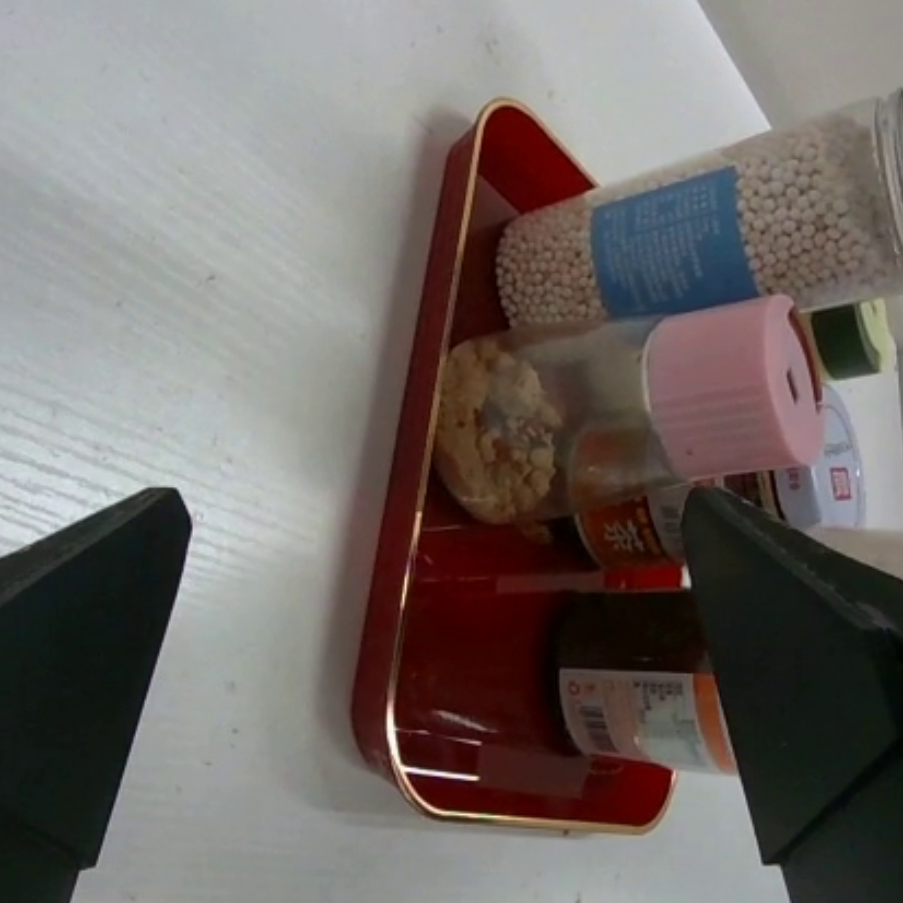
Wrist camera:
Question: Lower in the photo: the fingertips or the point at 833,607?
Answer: the point at 833,607

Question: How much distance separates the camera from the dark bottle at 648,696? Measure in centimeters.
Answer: 27.3 centimetres

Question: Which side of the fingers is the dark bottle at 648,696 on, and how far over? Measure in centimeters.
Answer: 6.6 centimetres to the right

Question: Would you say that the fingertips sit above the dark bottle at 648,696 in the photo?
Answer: yes

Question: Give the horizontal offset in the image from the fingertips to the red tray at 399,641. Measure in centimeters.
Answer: 1.1 centimetres to the left

